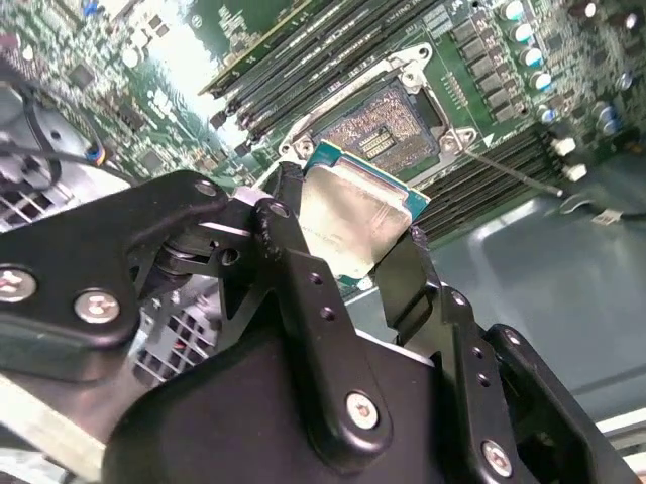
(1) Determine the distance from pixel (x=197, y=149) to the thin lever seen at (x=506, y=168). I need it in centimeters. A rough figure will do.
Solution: The distance is about 19 centimeters.
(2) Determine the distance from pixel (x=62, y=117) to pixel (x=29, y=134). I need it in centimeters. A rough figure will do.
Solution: The distance is about 2 centimeters.
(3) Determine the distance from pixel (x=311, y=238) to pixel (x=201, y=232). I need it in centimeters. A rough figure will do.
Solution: The distance is about 6 centimeters.
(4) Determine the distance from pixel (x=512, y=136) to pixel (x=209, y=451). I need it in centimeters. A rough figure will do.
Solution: The distance is about 24 centimeters.
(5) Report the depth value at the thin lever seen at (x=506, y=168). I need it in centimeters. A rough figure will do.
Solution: It's 25 centimeters away.
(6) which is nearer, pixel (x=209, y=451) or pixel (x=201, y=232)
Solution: The closer one is pixel (x=209, y=451).
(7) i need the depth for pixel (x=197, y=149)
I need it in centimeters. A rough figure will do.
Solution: Estimated at 25 centimeters.
